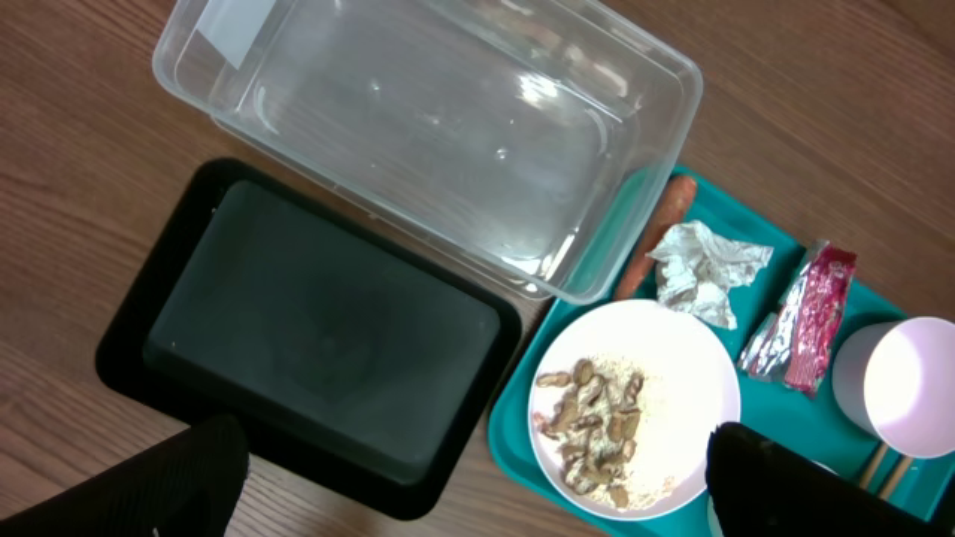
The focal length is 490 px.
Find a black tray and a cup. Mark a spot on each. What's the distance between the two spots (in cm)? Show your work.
Black tray: at (273, 291), depth ≈ 38.6 cm
Cup: at (893, 367), depth ≈ 43.3 cm
Gap in the image plane ≈ 54.3 cm
Depth gap = 43.3 − 38.6 = 4.7 cm
Straight-line distance = √(gap in the image plane² + depth gap²) = √(54.3² + 4.7²) = 54.5 cm
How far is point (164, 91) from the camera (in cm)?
38.0
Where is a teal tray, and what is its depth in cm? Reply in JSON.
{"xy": [808, 424], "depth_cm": 44.5}
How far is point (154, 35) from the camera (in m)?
0.379
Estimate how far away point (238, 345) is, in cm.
38.3
